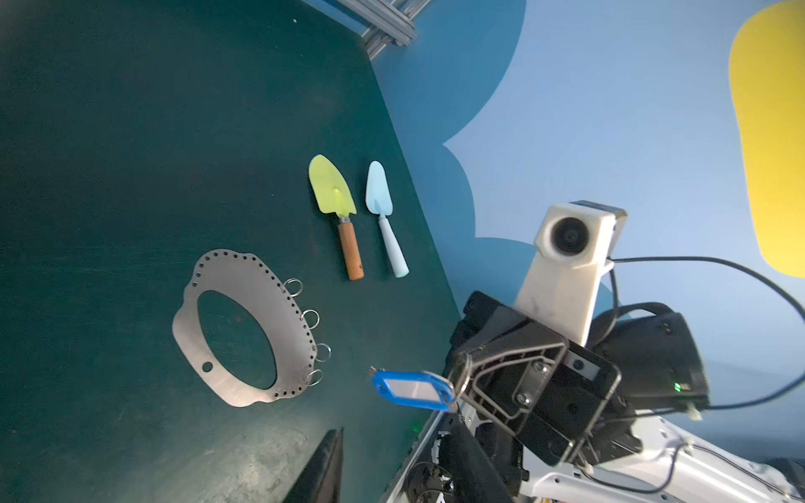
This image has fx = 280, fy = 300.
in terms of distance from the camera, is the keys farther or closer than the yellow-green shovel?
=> closer
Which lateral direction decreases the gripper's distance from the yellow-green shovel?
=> left
